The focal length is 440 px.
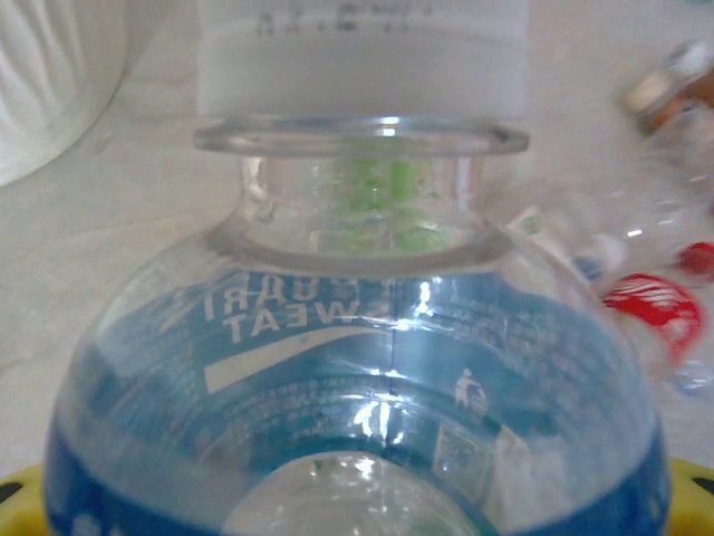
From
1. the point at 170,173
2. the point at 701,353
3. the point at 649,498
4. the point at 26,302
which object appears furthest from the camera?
the point at 701,353

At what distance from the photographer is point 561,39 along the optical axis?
1.270 feet

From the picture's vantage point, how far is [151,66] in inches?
10.25

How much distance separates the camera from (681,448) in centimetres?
33.2

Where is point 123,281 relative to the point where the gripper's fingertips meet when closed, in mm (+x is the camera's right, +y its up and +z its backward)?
(-121, 29, -138)

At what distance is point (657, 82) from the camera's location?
1.213 ft

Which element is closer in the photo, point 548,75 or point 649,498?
point 649,498

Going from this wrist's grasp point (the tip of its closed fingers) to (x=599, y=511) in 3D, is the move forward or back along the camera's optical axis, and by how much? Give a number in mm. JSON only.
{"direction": "back", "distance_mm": 36}

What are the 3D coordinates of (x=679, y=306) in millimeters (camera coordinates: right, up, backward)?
(211, -24, -278)

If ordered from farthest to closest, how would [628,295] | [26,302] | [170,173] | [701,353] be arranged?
[701,353] → [628,295] → [170,173] → [26,302]

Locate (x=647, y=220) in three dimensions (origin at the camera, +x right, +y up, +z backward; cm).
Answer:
(20.6, 3.4, -30.0)

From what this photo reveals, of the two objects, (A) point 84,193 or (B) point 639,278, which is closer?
(A) point 84,193

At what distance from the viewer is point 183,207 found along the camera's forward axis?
25.0 centimetres

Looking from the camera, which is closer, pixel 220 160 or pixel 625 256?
pixel 220 160

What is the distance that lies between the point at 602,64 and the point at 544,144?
12.4 cm

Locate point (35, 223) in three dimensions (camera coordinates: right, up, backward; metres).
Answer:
(-0.162, 0.023, -0.223)

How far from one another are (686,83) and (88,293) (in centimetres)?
48.7

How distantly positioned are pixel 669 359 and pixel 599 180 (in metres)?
0.163

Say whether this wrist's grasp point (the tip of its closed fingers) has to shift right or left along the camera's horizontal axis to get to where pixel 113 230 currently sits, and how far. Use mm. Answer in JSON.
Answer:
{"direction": "left", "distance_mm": 129}

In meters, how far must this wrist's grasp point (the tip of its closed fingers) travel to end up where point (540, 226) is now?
0.216

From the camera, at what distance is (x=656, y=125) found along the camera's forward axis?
1.254 feet

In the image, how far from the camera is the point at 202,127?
262 mm

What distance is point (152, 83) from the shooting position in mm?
259

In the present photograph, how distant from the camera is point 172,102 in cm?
26.0

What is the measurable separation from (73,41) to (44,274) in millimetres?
116

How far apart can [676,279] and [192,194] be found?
0.366 meters

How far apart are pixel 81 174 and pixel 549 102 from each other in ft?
1.148
